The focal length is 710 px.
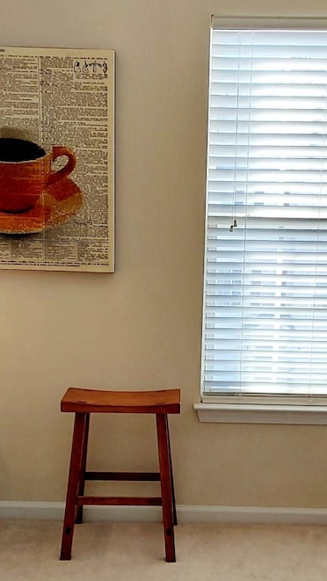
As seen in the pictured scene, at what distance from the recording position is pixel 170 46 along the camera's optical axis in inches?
111

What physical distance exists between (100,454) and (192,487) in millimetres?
414

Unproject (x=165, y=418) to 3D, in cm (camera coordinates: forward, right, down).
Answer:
(265, 1, 49)

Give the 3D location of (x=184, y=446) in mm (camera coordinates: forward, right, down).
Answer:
(2937, 87, 660)

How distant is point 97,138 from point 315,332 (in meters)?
1.18

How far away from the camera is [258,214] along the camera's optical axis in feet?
9.48

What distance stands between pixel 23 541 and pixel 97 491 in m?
0.37

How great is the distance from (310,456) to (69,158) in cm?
157

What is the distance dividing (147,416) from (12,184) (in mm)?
1080

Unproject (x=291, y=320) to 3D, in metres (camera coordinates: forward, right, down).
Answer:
(2.92, 0.53, 0.13)

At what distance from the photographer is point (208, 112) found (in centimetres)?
283

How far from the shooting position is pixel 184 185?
286 cm

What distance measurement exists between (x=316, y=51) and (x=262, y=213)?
64 centimetres

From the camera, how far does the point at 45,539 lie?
2784mm

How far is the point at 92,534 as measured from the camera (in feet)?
9.24

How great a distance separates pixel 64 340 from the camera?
2926mm

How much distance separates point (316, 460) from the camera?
2938mm

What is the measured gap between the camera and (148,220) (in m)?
2.88
